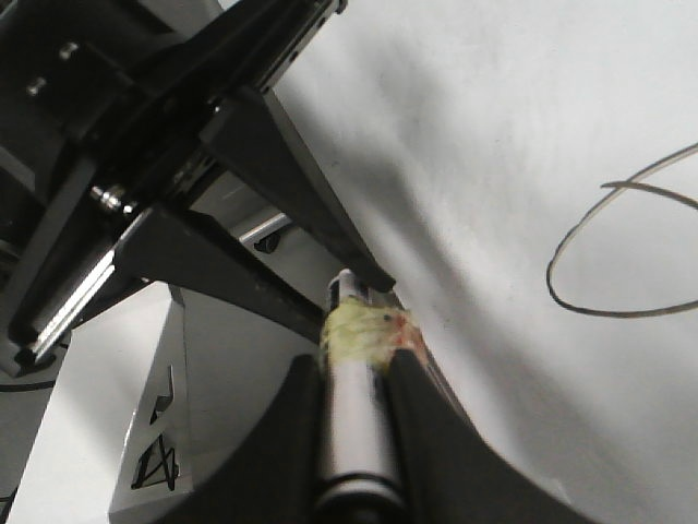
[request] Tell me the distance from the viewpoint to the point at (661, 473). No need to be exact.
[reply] 0.18 meters
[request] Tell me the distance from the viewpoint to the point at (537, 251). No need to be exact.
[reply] 0.22 meters
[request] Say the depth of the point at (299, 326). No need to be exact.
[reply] 0.18 meters
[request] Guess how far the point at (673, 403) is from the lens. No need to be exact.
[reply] 0.18 meters
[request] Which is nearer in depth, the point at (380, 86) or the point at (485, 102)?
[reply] the point at (485, 102)
